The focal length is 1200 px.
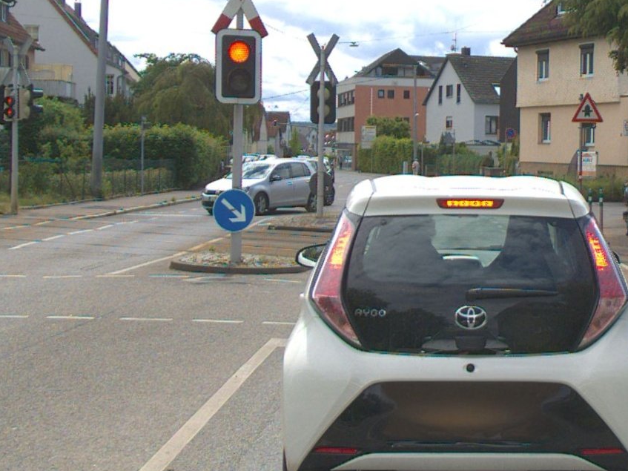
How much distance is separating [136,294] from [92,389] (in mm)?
5796

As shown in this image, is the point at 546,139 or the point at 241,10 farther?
the point at 546,139

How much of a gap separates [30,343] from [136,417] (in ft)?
10.7

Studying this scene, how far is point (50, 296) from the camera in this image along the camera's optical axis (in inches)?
549

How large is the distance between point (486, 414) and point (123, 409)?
11.2ft

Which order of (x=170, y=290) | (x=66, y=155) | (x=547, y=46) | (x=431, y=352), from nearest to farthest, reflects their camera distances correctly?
(x=431, y=352) → (x=170, y=290) → (x=66, y=155) → (x=547, y=46)

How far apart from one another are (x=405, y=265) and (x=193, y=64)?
227 ft

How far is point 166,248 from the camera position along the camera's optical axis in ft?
72.8

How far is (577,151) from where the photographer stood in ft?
172

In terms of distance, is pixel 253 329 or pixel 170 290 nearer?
pixel 253 329

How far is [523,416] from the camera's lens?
5.09m

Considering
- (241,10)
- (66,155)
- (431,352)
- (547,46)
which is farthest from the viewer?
(547,46)

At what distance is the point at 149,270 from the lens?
17.5m

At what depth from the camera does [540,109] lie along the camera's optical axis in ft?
183

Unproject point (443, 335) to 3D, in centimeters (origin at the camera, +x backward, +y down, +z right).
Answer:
(-490, 39, 53)

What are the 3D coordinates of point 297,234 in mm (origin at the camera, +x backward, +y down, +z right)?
(-26404, -23, -344)

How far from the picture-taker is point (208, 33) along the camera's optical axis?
17119 millimetres

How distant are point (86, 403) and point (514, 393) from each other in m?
3.75

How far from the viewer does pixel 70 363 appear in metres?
9.45

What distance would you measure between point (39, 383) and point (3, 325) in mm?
3146

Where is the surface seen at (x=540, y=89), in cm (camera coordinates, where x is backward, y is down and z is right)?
(-5546, -655, 1060)

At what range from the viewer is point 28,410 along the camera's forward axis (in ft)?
25.3

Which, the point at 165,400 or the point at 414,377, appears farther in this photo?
the point at 165,400
